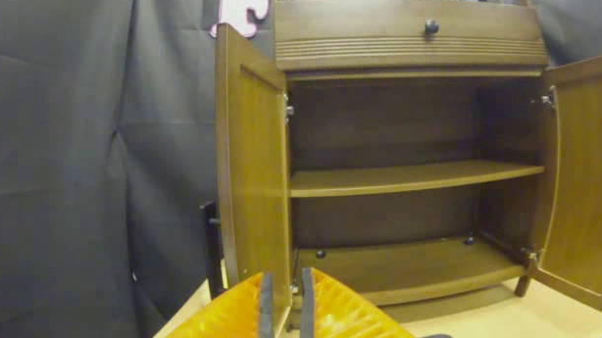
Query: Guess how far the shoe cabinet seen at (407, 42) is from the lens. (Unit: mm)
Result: 514
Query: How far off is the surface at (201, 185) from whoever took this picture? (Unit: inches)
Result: 43.8
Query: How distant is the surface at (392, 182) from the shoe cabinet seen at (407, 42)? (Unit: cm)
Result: 30.2
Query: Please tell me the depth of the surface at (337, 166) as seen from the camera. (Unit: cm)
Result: 90.7
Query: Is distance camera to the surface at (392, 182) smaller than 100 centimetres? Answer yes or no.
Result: Yes
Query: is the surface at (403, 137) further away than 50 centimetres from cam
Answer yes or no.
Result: Yes
